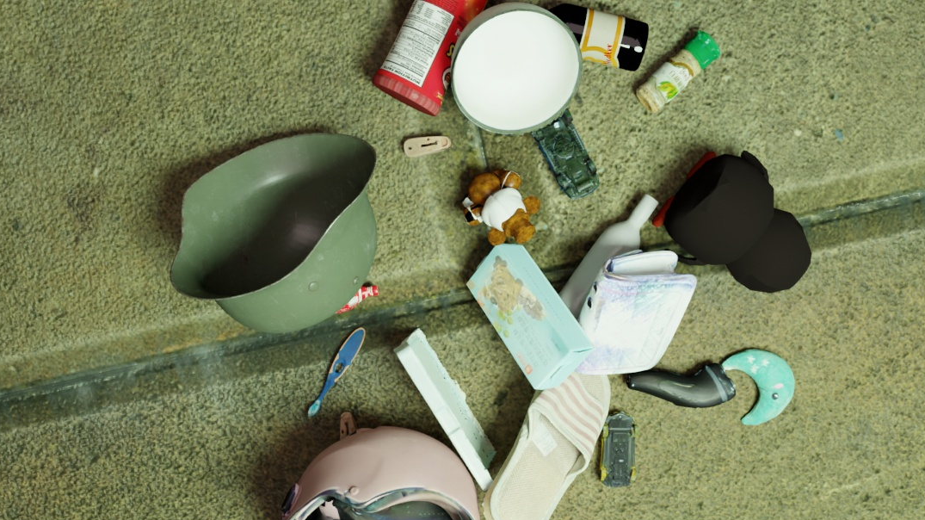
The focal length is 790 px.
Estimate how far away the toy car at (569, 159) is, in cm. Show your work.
Opposite edges: (550, 123), (588, 195)
Real span ≈ 10.1 cm
Span in the image = √((588 - 550)² + (195 - 123)²) = 81 px
Depth = focal length × real span / span in the image = 790 × 10.1 / 81 = 98.5 cm
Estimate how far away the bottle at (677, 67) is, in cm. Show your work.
Opposite edges: (642, 105), (713, 39)
Real span ≈ 12.0 cm
Span in the image = √((713 - 642)² + (105 - 39)²) = 97 px
Depth = focal length × real span / span in the image = 790 × 12.0 / 97 = 97.7 cm
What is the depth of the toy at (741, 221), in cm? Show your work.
Opposite edges: (702, 156), (789, 288)
Real span ≈ 19.4 cm
Span in the image = √((789 - 702)² + (288 - 156)²) = 158 px
Depth = focal length × real span / span in the image = 790 × 19.4 / 158 = 97.0 cm
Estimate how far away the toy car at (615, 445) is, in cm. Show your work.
Opposite edges: (619, 412), (616, 487)
Real span ≈ 10.0 cm
Span in the image = √((619 - 616)² + (487 - 412)²) = 75 px
Depth = focal length × real span / span in the image = 790 × 10.0 / 75 = 105.3 cm
